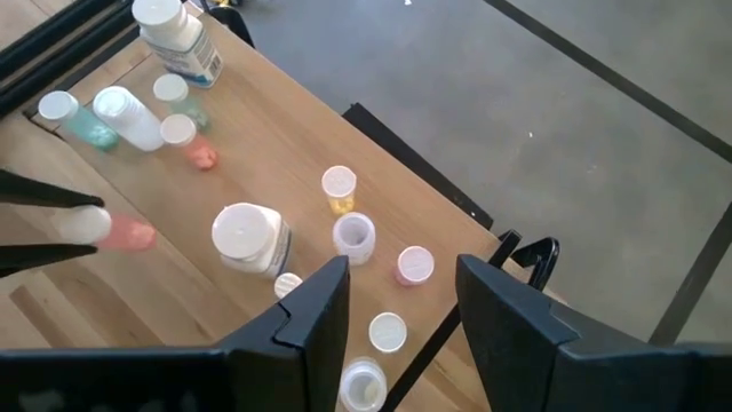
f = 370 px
Input: Vertical offset of the pink bottle at column 178, row 132 w.r.t. gripper axis, end-effector frame. Use a full sentence.
Output: Seen from the wrist camera, the pink bottle at column 178, row 132 sits off the gripper axis vertically, at 0.3 inches up.
Input: lateral delta fingertips to the white-capped bottle at column 122, row 112
Use a full sentence.
Output: The lateral offset of the white-capped bottle at column 122, row 112 from the gripper fingertips is 8.7 inches left.
Input: Up-down offset from the TCP line to the white-capped bottle at column 122, row 112, per the wrist camera? Use a full sentence.
Output: According to the wrist camera, the white-capped bottle at column 122, row 112 sits relative to the claw's center line at 0.8 inches up.
Input: How far do the fingertips need to slide left or right to match up with the pink bottle at column 178, row 132? Use a full sentence.
Output: In the left-right direction, the pink bottle at column 178, row 132 is displaced from the claw by 6.7 inches left.
Input: Camera distance of the white-capped bottle at column 122, row 112? Use a full sentence.
Output: The distance between the lens and the white-capped bottle at column 122, row 112 is 12.0 inches.
